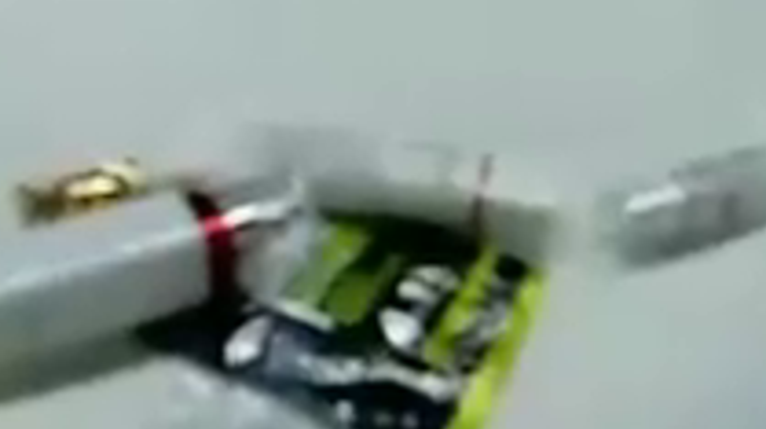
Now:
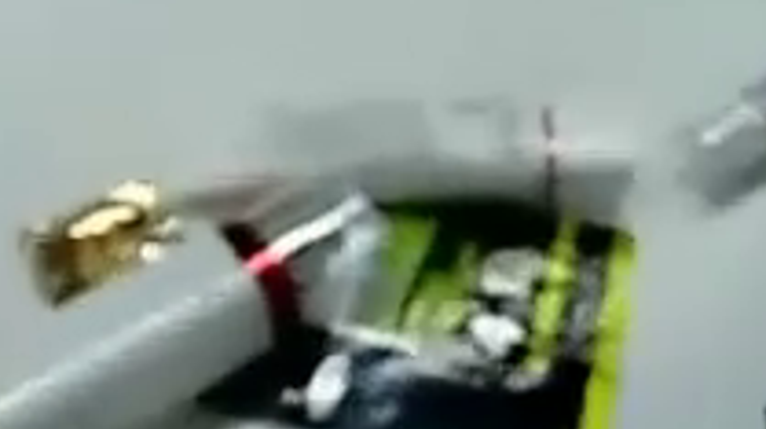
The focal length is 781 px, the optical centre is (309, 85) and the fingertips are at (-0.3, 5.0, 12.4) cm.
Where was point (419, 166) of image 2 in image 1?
[364, 185]
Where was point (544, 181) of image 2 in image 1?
[471, 214]
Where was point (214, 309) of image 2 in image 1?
[162, 257]
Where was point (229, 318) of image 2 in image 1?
[174, 268]
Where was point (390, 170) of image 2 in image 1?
[338, 184]
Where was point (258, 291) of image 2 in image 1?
[203, 250]
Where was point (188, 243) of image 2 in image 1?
[152, 200]
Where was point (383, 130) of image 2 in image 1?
[339, 151]
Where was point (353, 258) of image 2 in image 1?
[292, 245]
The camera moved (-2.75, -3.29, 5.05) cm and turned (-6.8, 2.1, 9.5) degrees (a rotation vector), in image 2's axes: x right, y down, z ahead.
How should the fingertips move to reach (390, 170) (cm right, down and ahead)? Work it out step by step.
In image 1: (338, 184)
Lens distortion: small
Corrected for the turn = (338, 184) rotated by (6.8, -2.1, -9.5) degrees = (318, 87)
Parallax in y = 87 - 170 = -83 px
Pixels from centre = 87 - 85 = 2 px
Depth = (focal length * move down - pixels from centre * move ahead) / parallax = (781 * (-3.29) - 2 * 5.05) / (-83) = (-2569.49 - 10.1) / (-83) = -2579.59 / (-83) = 31.1 cm
Right of the camera = (x - centre x) * depth / focal length = (390 - 309) * 31.1 / 781 = 3.2 cm
Down from the camera = (y - centre y) * depth / focal length = (170 - 85) * 31.1 / 781 = 3.4 cm
Offset = (right, down, depth) - fingertips = (3.2, 3.4, 31.1) - (-0.3, 5.0, 12.4) = (3.5, -1.6, 18.7) cm
Between the fingers? no
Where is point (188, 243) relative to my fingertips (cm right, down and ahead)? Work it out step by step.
In image 1: (152, 200)
Lens distortion: small
Corrected for the turn = (152, 200) rotated by (6.8, -2.1, -9.5) degrees = (138, 134)
Parallax in y = 134 - 243 = -109 px
Pixels from centre = 134 - 85 = 49 px
Depth = (focal length * move down - pixels from centre * move ahead) / parallax = (781 * (-3.29) - 49 * 5.05) / (-109) = (-2569.49 - 247.45) / (-109) = -2816.94 / (-109) = 25.8 cm
Right of the camera: about -4.1 cm
Down from the camera: about 5.4 cm
Offset = (right, down, depth) - fingertips = (-4.1, 5.4, 25.8) - (-0.3, 5.0, 12.4) = (-3.8, 0.4, 13.4) cm
Between the fingers? no
